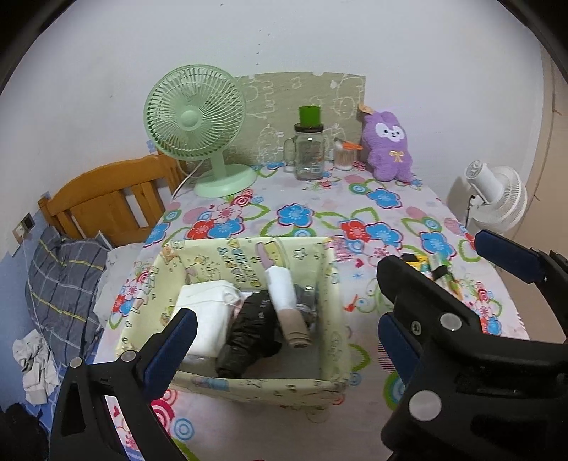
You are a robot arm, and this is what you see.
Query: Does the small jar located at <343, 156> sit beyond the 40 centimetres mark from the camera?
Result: Yes.
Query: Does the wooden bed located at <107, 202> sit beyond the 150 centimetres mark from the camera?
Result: No.
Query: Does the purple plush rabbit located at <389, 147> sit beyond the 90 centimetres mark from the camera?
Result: No.
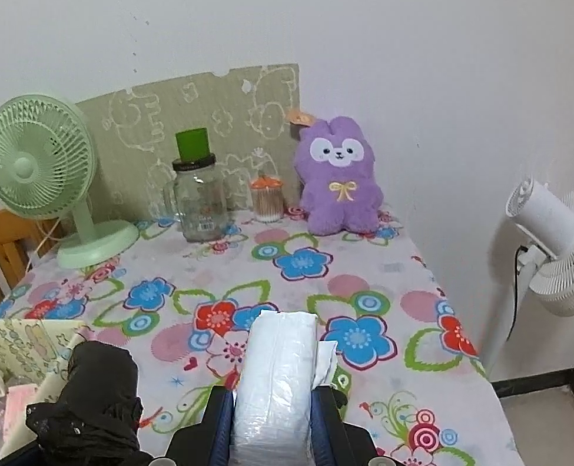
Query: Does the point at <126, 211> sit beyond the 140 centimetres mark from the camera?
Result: No.
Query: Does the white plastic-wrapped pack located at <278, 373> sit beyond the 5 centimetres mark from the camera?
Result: Yes.
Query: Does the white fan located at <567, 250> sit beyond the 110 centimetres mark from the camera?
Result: No.
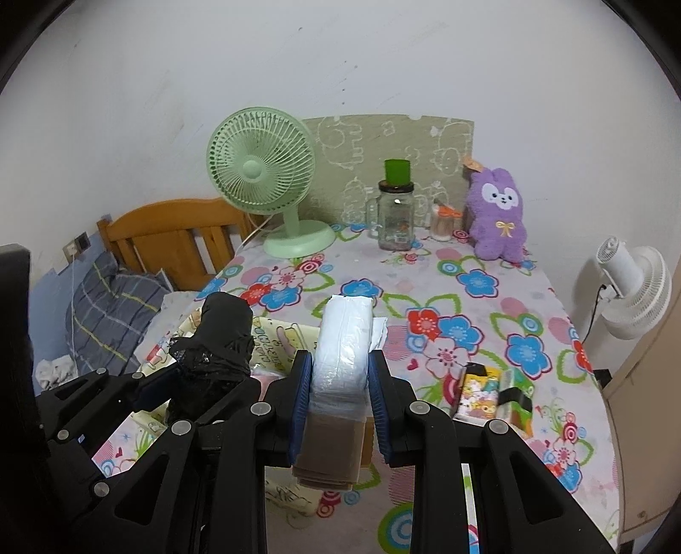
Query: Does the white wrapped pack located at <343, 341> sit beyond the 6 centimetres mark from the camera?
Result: Yes.
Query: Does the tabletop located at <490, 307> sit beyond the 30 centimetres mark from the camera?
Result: Yes.
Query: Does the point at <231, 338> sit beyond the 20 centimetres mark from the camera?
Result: No.
